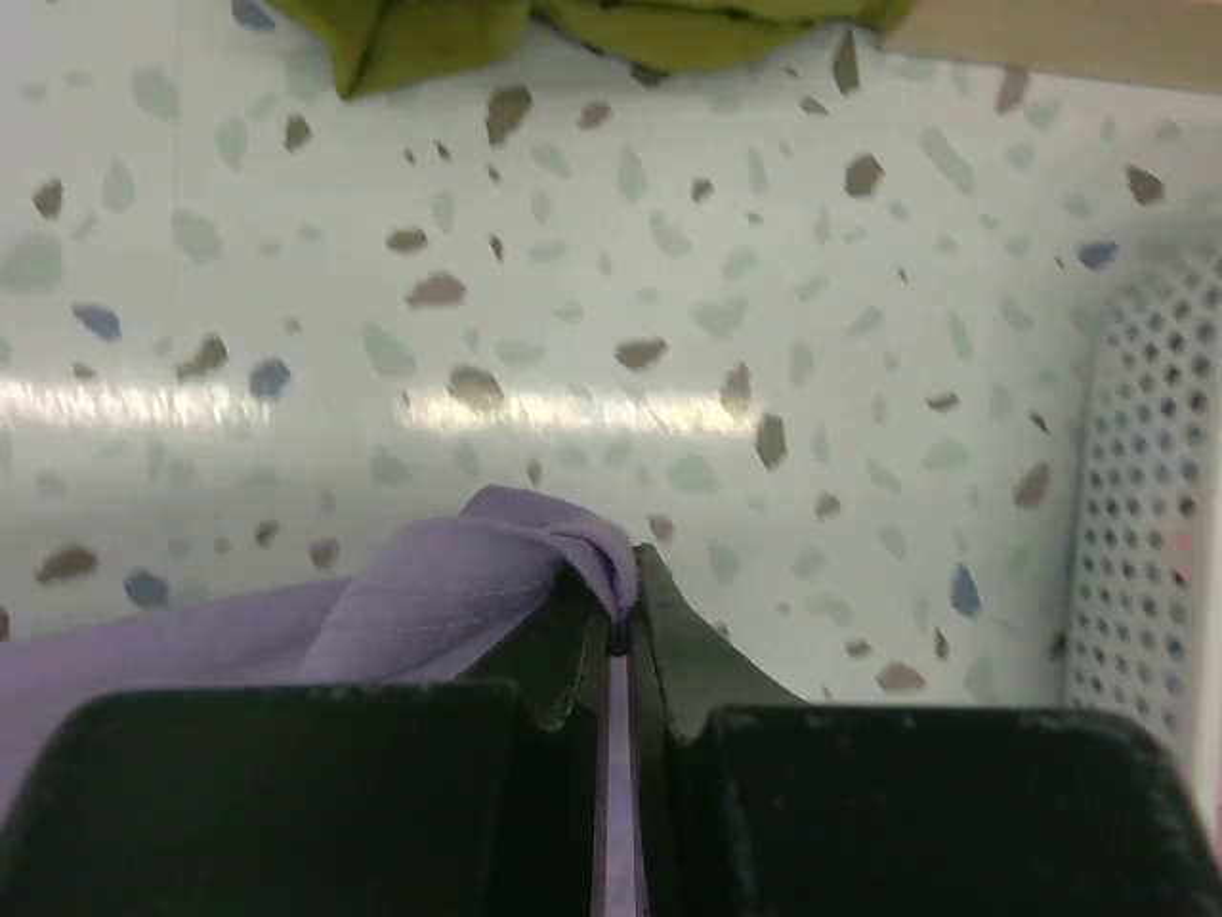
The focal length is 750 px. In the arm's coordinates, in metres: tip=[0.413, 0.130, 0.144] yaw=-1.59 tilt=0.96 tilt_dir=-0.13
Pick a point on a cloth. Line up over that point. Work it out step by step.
Cloth: at (384, 42)
Going straight down, the gripper lands at: (565, 545)
Offset right in the image ≈ -0.065 m
Offset up in the image ≈ 0.170 m
Image right, in the arm's axes = (cos(yaw), sin(yaw)) = (cos(-1.59), sin(-1.59)) = (-0.019, -1.000)
Image up, in the arm's axes = (-sin(yaw), cos(yaw)) = (1.000, -0.019)
Move = offset right * image right + offset up * image up = -0.065 * (-0.019, -1.000) + 0.170 * (1.000, -0.019) = (0.171, 0.062) m
Goal = tip + move = (0.413, 0.130) + (0.171, 0.062) = (0.584, 0.192) m
Length of the move = sqrt(0.171^2 + 0.062^2) = 0.182 m
Lined up already (within 0.02 m)? 0.182 >= 0.02, so no
